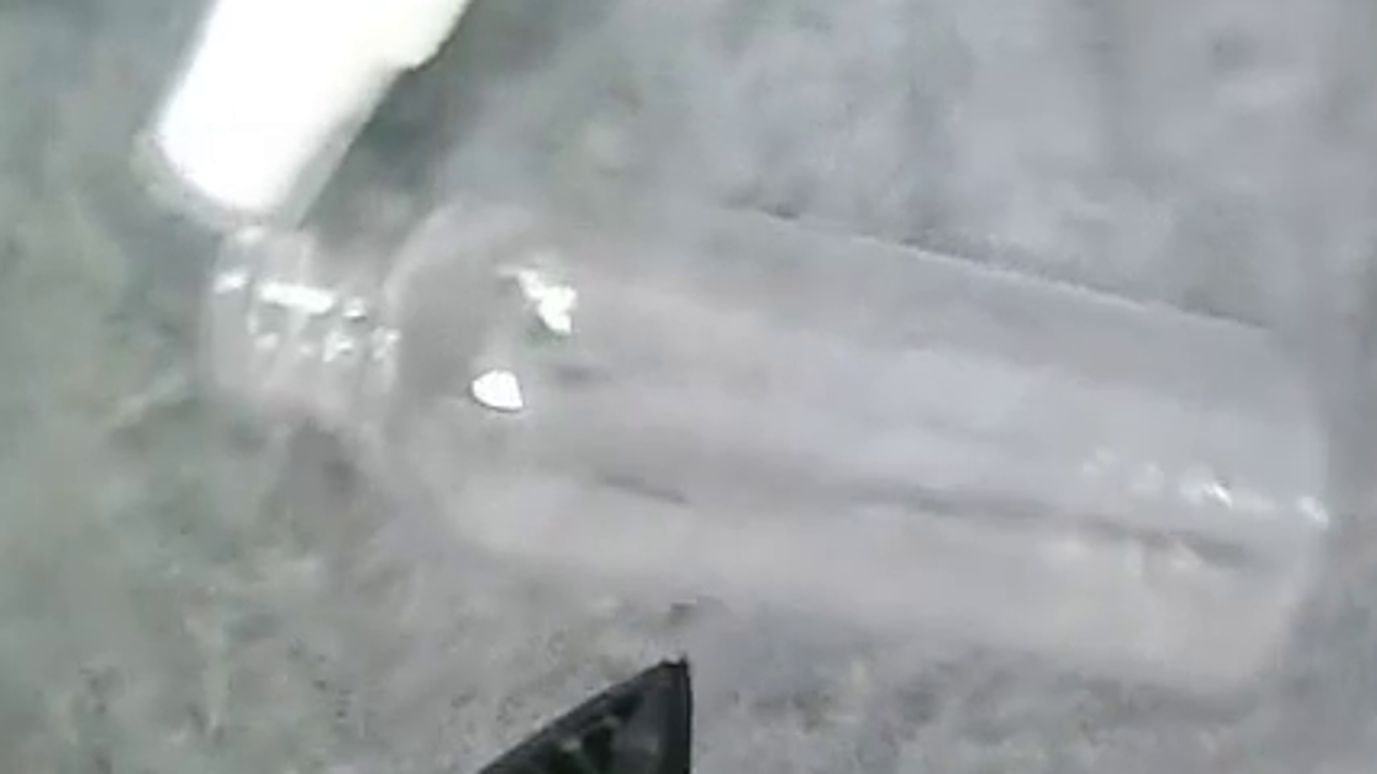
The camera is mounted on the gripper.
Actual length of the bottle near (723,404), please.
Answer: 144 mm.
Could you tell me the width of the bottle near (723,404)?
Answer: 51 mm.
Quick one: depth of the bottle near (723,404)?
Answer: 182 mm.
